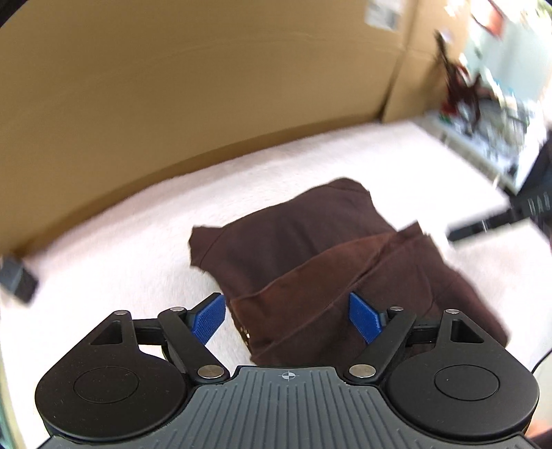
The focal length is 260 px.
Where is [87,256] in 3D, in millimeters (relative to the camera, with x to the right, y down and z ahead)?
(-233, 27, 233)

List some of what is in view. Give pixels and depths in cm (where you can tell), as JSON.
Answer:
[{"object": "cluttered shelf", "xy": [483, 114]}, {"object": "tan cardboard wall", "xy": [173, 86], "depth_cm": 21.8}, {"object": "small dark block", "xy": [17, 280]}, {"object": "dark brown garment", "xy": [311, 249], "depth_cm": 21.3}]

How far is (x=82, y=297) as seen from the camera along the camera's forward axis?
20.3cm

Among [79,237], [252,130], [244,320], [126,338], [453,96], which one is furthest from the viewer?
[453,96]

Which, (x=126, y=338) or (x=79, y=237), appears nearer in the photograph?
(x=126, y=338)

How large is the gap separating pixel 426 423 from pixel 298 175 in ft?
1.059

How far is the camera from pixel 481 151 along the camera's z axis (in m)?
0.446

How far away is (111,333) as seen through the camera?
75mm

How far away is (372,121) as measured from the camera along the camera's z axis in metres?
0.457

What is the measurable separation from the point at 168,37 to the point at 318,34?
0.589 feet

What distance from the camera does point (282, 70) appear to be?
0.273 m

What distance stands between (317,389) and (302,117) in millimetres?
372

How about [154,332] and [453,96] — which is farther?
[453,96]

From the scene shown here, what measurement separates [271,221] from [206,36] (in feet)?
0.664

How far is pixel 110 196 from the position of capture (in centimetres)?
26.7

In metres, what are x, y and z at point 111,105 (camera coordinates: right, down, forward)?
(-0.178, -0.130, 0.192)

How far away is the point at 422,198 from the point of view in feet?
1.090

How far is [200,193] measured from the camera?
0.998 feet
